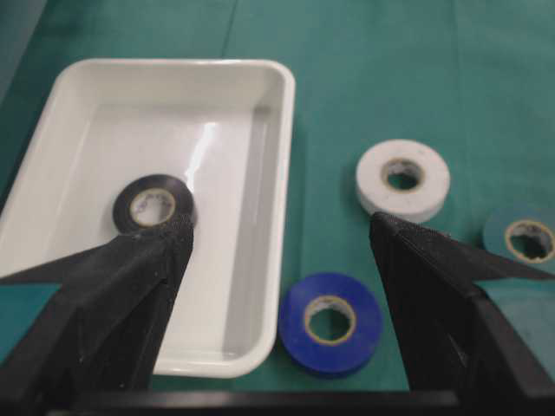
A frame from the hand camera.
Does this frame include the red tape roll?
No

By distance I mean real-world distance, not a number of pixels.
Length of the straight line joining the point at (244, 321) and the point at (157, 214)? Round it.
5 in

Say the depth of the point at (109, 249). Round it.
4 in

